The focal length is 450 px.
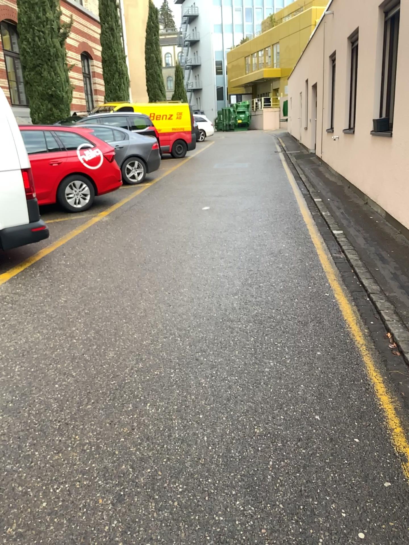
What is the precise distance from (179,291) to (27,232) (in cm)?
190

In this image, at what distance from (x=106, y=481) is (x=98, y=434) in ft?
1.10

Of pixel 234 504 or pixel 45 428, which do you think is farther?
pixel 45 428

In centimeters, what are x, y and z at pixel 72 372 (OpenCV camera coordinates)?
(-83, 67, 288)

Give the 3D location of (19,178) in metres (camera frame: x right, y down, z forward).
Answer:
(-1.90, -0.90, 4.68)

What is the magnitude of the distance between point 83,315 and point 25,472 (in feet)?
5.61

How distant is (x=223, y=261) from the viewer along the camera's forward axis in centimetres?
478

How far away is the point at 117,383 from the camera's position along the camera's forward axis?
9.01ft

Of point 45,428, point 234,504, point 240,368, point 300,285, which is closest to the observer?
point 234,504

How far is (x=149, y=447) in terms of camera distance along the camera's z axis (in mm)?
2211

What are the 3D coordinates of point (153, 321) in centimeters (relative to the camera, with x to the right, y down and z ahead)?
(-39, 43, 354)

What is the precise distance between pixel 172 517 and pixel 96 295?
249 centimetres

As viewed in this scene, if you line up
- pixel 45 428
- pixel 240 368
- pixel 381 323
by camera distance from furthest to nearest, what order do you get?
pixel 381 323
pixel 240 368
pixel 45 428

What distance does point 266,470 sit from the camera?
6.70 feet

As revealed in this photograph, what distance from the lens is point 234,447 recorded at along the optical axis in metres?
2.20

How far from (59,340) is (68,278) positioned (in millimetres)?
1285

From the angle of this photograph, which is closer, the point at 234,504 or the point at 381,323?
the point at 234,504

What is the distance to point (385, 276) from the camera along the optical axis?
4055 mm

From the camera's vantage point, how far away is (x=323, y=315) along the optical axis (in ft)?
11.8

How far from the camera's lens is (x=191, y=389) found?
8.76 ft

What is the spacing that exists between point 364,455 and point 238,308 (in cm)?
177

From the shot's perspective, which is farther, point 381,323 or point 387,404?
point 381,323

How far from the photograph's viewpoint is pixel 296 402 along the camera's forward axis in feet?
8.27
